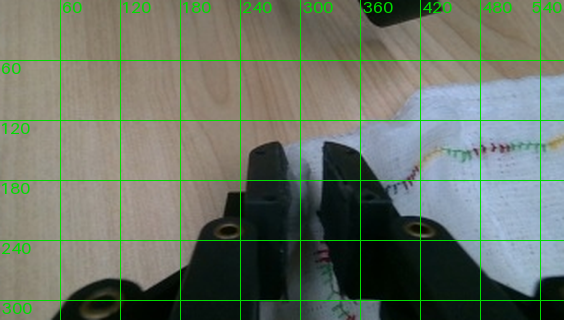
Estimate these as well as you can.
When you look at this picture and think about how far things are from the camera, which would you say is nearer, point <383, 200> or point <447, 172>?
point <383, 200>
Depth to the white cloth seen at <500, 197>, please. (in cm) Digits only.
12
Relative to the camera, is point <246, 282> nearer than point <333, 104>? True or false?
True.
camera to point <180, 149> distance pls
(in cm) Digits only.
12
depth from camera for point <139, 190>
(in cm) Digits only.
11
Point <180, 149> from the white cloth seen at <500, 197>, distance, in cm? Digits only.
11
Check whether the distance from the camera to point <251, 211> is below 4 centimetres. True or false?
False.
